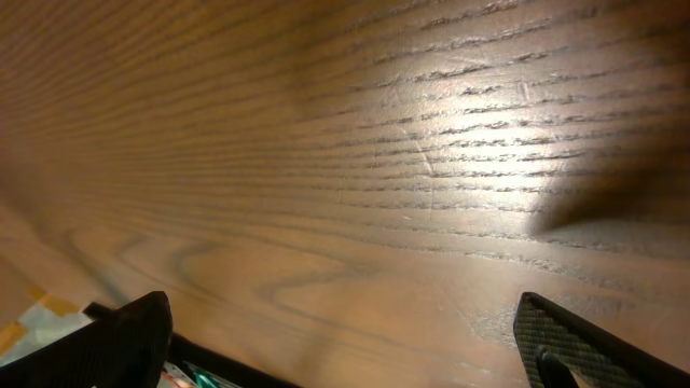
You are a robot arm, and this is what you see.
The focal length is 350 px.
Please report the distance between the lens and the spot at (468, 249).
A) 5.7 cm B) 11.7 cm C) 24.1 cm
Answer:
B
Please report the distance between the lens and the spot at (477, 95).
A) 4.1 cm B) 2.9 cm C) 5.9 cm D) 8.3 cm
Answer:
D
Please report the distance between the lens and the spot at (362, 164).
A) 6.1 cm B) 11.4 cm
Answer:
B
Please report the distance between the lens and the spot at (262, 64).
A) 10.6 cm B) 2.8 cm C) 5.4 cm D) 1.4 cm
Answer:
A
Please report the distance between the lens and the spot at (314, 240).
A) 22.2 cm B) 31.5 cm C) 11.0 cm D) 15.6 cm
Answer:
D
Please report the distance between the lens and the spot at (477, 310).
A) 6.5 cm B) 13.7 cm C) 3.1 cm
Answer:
B
